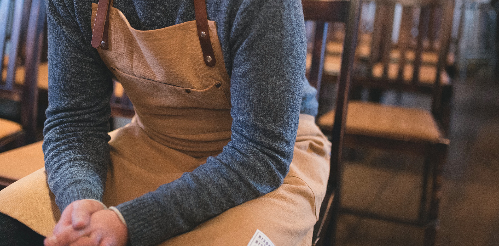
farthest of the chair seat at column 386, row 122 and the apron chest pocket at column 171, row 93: chair seat
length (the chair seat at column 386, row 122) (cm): 38.6
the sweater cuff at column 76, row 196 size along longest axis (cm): 8.7
